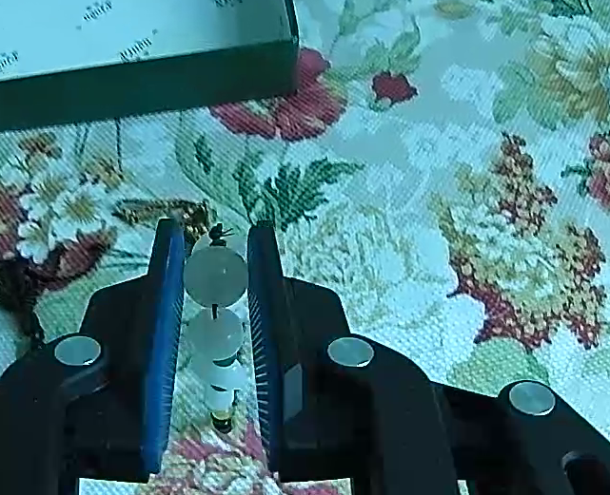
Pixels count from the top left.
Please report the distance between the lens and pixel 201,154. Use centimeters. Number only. 24.4
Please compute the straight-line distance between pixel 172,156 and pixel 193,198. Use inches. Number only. 0.9
